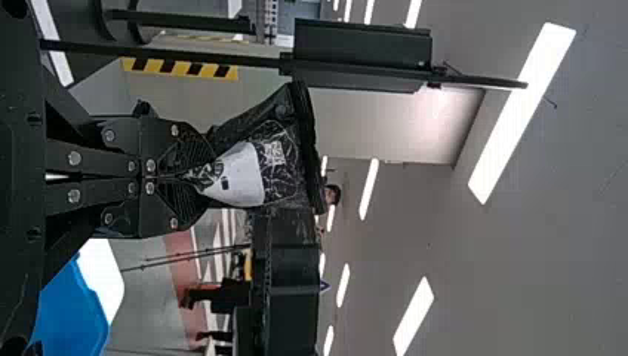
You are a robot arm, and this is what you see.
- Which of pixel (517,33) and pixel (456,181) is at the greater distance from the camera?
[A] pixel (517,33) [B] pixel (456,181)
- B
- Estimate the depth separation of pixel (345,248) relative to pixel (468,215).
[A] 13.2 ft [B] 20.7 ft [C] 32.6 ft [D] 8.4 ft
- A
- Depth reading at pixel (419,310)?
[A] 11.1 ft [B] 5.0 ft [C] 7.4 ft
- A
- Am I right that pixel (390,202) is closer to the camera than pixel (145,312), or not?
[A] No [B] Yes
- A
